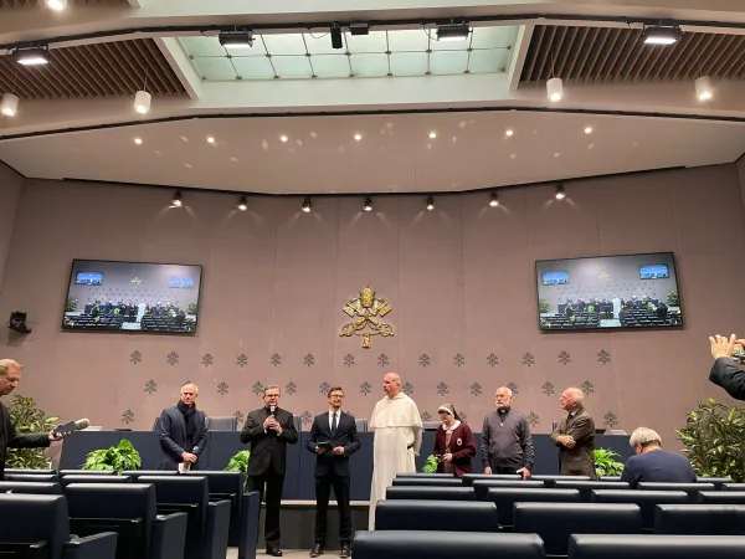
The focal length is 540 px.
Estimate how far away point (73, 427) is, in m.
3.256
